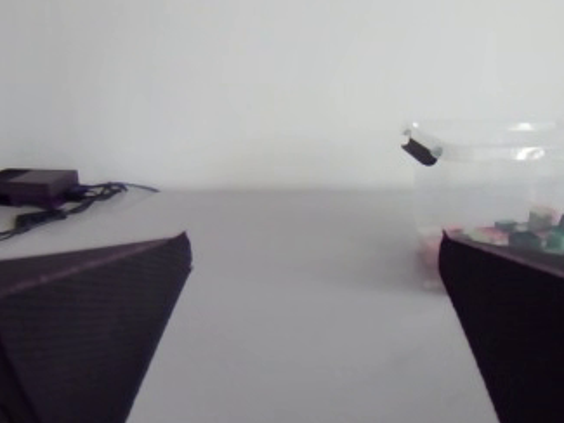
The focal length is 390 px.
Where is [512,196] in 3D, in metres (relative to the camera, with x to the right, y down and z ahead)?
(0.238, -0.008, 0.359)

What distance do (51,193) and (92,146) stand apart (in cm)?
16.9

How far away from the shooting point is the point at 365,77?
28.86 inches

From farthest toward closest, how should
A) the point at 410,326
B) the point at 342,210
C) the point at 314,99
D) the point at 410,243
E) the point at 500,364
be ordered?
the point at 314,99 → the point at 342,210 → the point at 410,243 → the point at 410,326 → the point at 500,364

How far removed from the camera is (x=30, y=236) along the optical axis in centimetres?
59.3

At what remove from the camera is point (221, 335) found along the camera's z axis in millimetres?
382

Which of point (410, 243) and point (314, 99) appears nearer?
point (410, 243)

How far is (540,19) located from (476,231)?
0.62 m

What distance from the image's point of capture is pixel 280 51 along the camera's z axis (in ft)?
2.38

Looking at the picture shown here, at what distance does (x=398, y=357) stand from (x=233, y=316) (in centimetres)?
17.5

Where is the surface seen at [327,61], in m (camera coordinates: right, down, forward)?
(0.087, -0.293, 0.727)

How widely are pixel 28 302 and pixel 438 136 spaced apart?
0.52 m

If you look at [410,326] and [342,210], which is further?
[342,210]

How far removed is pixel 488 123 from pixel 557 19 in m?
0.46

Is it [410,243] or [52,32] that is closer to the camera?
[410,243]

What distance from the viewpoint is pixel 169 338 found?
0.37 m

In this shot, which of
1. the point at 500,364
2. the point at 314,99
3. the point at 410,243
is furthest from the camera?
the point at 314,99

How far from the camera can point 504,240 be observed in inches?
15.23

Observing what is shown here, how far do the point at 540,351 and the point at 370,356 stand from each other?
0.30 meters

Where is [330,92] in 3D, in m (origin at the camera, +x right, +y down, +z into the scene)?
(0.096, -0.235, 0.750)

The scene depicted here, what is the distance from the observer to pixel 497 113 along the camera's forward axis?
736mm

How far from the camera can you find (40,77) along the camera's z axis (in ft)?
2.55

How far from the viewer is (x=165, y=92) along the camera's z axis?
0.77 metres
